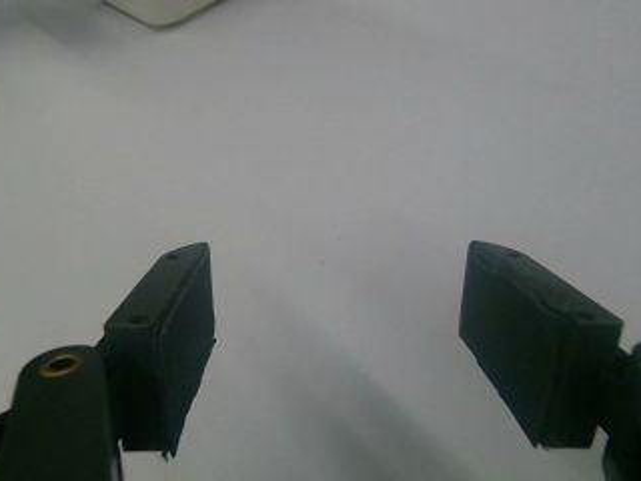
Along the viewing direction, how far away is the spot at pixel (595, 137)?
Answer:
approximately 19.8 centimeters
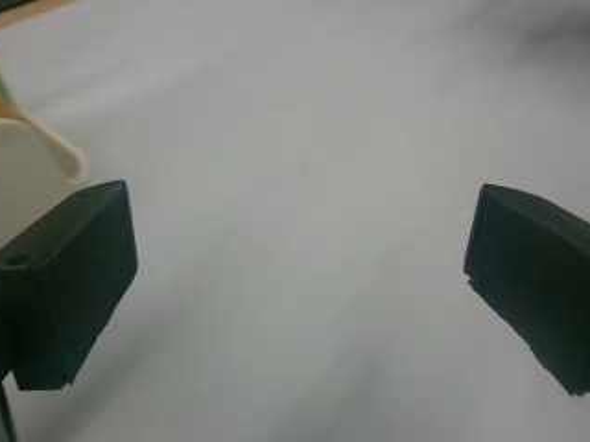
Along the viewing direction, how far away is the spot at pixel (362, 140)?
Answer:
approximately 24.6 centimeters
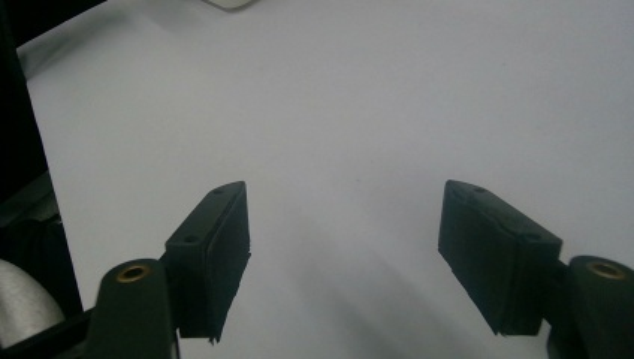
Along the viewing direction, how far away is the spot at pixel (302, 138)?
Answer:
approximately 19.2 centimeters
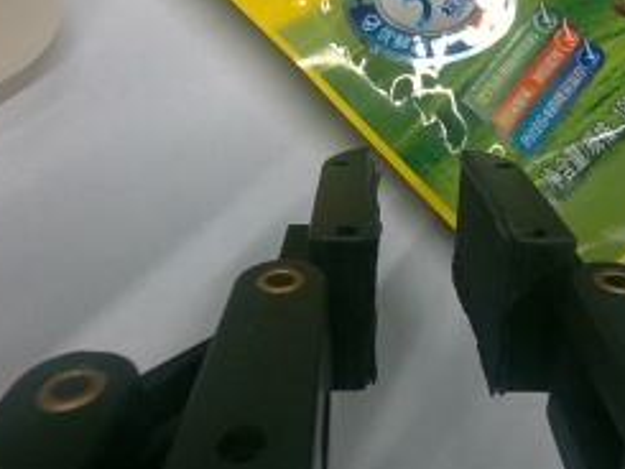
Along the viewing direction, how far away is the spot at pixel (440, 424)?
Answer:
approximately 10.6 centimeters
